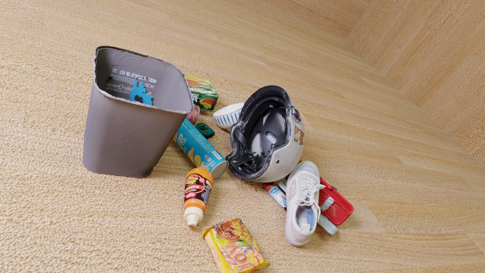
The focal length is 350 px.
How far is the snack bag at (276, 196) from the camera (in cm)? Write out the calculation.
Edges: (263, 184), (286, 207)
True size across the view: about 8.9 cm
Size in the image = sqrt((286 - 263)^2 + (207 - 184)^2) = 33 px
Distance = focal length * true size / size in the image = 350 * 8.9 / 33 = 94.4 cm
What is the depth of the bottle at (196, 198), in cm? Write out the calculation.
Edges: (204, 168), (189, 227)
True size across the view: about 13.6 cm
Size in the image = sqrt((204 - 189)^2 + (227 - 168)^2) = 61 px
Distance = focal length * true size / size in the image = 350 * 13.6 / 61 = 78.0 cm
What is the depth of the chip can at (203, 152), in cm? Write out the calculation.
Edges: (179, 128), (221, 174)
True size across the view: about 16.5 cm
Size in the image = sqrt((221 - 179)^2 + (174 - 128)^2) = 62 px
Distance = focal length * true size / size in the image = 350 * 16.5 / 62 = 93.1 cm
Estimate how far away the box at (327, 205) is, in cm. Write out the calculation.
Edges: (280, 180), (336, 231)
True size across the view: about 20.9 cm
Size in the image = sqrt((336 - 280)^2 + (231 - 180)^2) = 76 px
Distance = focal length * true size / size in the image = 350 * 20.9 / 76 = 96.2 cm
